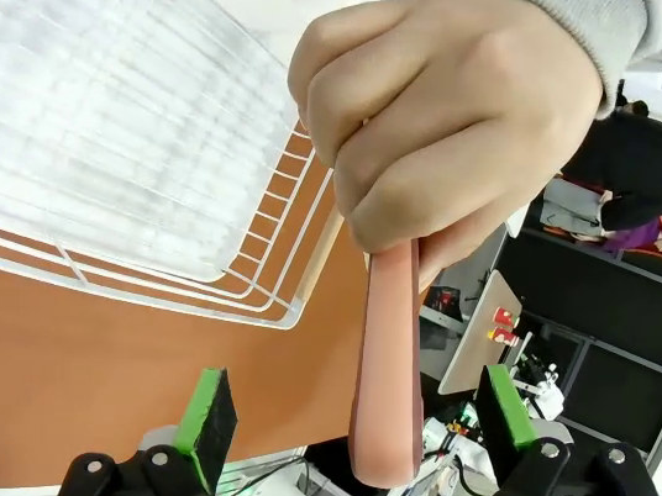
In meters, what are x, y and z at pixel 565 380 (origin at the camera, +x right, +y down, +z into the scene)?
(2.383, 1.358, 4.011)

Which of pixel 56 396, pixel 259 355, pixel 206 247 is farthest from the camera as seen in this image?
pixel 259 355

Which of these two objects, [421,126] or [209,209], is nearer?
[421,126]

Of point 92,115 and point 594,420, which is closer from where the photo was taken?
point 92,115

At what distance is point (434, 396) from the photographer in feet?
6.480

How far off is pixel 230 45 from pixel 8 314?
0.330 meters

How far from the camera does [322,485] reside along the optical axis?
2.004 m

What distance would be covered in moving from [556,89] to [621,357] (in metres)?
4.689

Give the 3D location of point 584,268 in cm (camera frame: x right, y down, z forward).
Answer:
(260.3, 20.4, 409.6)

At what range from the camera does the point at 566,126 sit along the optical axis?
139mm

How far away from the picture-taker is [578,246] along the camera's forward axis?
13.663ft

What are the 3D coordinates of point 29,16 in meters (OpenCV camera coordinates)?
(-0.231, -0.175, 0.252)

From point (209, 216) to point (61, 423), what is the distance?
0.278m

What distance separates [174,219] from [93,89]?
0.160 meters

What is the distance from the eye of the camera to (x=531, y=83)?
13.1 cm

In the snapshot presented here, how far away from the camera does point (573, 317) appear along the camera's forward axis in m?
4.080

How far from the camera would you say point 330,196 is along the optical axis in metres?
0.629

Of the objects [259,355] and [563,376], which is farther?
[563,376]

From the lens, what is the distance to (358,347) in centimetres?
86.5

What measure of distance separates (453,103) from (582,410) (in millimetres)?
4788

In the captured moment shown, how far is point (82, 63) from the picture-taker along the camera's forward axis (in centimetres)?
30.5

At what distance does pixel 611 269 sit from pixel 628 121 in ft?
8.409

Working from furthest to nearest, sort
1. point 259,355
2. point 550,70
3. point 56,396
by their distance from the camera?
point 259,355
point 56,396
point 550,70
